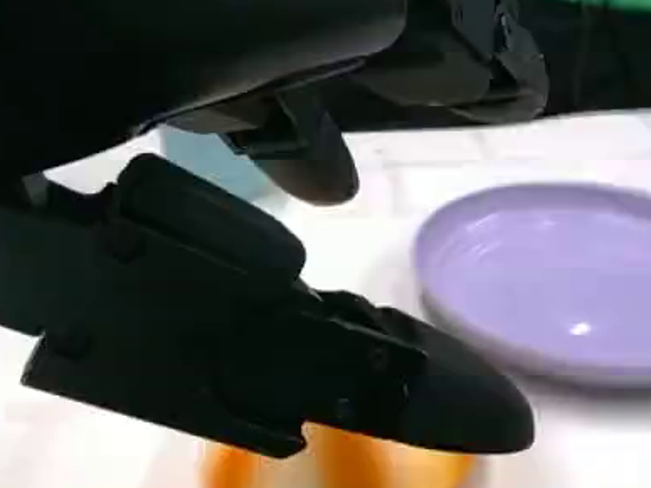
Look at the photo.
pixel x=529, y=202 depth estimate:
17.0 inches
pixel x=21, y=446 / pixel x=465, y=217 distance:
10.4 inches
pixel x=465, y=217 vs pixel x=21, y=446 closest:
pixel x=21, y=446
pixel x=601, y=243 range from camera:
16.0 inches
farther item, pixel x=611, y=100 vs pixel x=523, y=389:
pixel x=611, y=100
